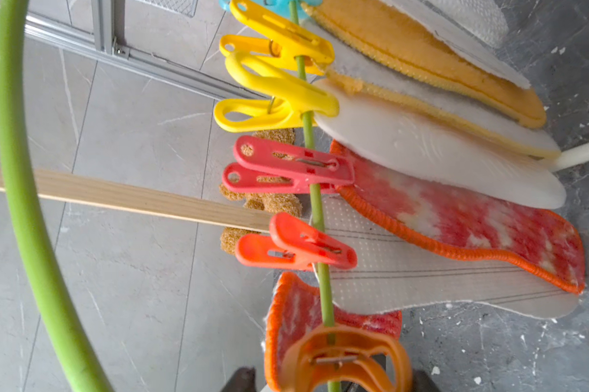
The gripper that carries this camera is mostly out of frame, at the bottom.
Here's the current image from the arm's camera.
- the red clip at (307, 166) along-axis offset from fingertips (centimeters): 6.6
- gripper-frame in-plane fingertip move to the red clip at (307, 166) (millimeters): left: 12, up: 39
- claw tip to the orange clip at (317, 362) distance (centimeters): 0.9
